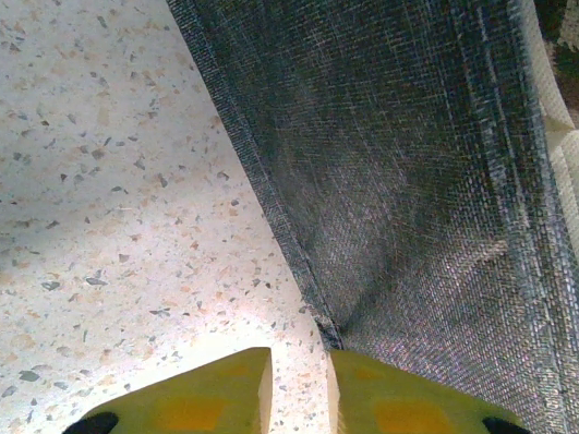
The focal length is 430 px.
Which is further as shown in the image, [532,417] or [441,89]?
[532,417]

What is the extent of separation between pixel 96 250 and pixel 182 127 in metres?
0.048

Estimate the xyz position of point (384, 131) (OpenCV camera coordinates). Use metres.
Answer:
(0.020, -0.018, 0.087)

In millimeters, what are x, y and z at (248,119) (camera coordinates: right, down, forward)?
(-14, -33, 142)

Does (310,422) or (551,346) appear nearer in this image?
(551,346)

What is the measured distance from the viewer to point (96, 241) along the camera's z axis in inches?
5.10

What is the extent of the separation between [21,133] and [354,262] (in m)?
0.100

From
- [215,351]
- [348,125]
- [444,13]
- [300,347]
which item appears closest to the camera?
[444,13]

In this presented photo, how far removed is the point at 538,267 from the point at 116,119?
4.67 inches

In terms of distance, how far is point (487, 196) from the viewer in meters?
0.077

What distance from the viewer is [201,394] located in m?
0.071

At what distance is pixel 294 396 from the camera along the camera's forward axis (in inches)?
7.00

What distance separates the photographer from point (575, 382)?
8.6 centimetres

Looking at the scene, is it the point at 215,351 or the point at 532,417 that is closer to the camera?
the point at 532,417

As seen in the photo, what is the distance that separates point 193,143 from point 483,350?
0.106 meters

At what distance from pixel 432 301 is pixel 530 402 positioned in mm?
31

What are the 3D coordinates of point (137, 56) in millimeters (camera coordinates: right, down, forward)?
(-47, -50, 132)

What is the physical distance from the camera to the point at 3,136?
0.114 metres

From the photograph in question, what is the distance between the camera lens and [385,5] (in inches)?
2.92

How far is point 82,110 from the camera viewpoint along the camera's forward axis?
12.4 cm

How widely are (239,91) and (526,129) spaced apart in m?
0.087

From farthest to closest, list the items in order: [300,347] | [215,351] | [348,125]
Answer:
1. [300,347]
2. [215,351]
3. [348,125]

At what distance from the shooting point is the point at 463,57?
0.069 m
